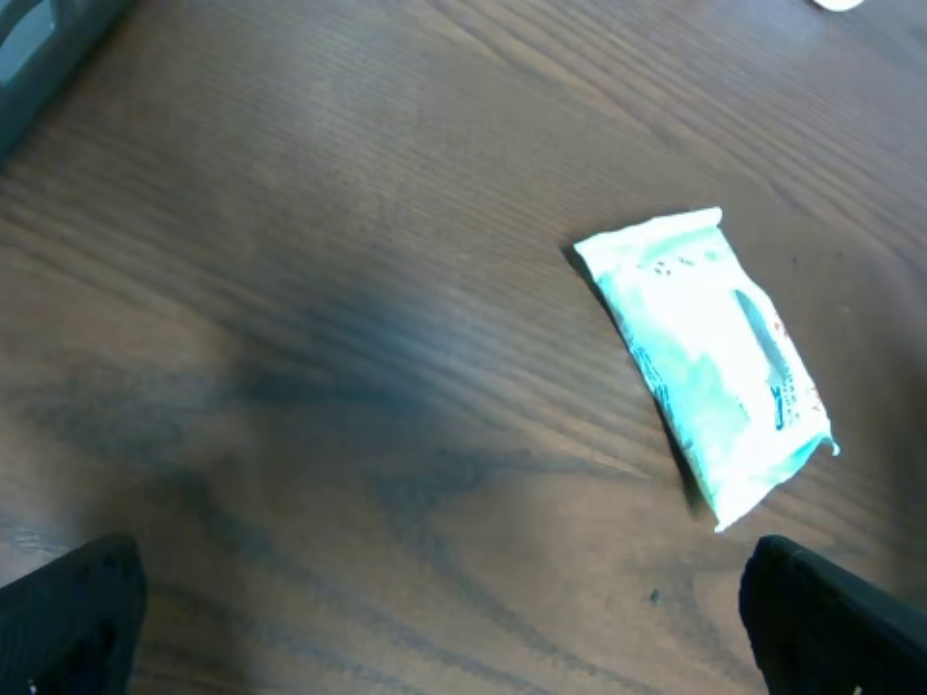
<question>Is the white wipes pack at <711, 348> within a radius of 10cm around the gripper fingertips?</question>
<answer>no</answer>
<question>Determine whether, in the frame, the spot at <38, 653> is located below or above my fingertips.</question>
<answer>below</answer>
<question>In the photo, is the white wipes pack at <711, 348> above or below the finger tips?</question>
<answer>above</answer>
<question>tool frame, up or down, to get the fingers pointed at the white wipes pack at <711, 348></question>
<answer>down</answer>
